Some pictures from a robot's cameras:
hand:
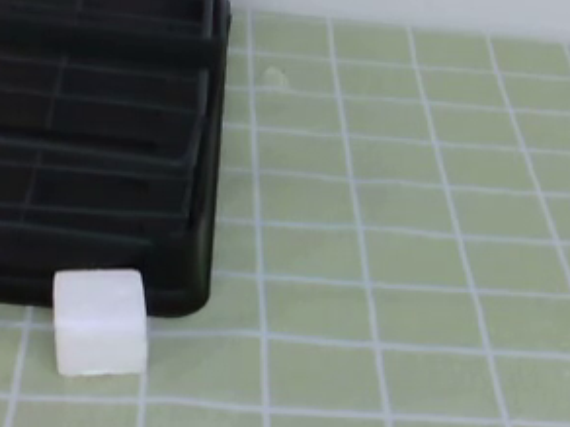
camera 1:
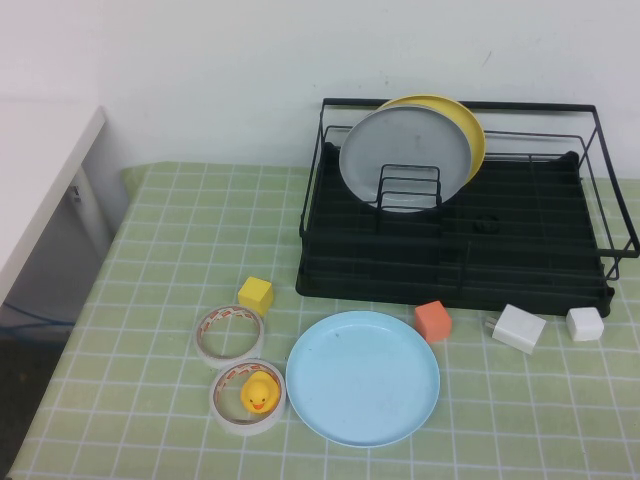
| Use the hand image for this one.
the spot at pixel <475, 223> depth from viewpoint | 549 millimetres. |
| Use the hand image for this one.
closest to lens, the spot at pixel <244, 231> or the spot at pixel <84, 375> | The spot at pixel <84, 375>. |
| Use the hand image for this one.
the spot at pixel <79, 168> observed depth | 481 millimetres. |
